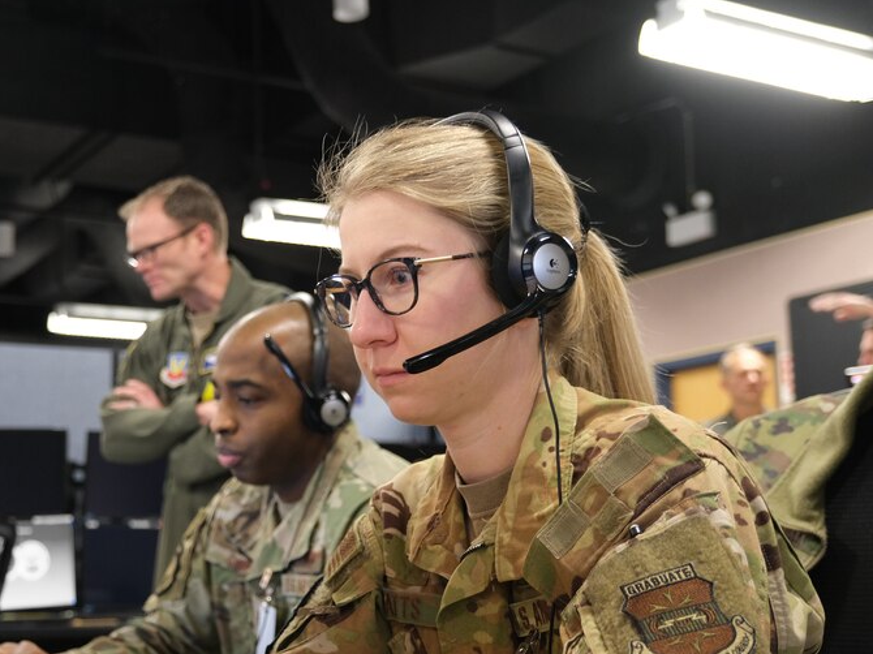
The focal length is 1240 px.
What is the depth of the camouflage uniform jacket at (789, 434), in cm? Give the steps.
Endpoints: (718, 434), (850, 393)
Real size ~ 13.8 cm
Size in pixels = sqrt((850 - 718)**2 + (434 - 393)**2) = 138 px
Depth = focal length * real size / size in pixels = 1240 * 13.8 / 138 = 124.0 cm
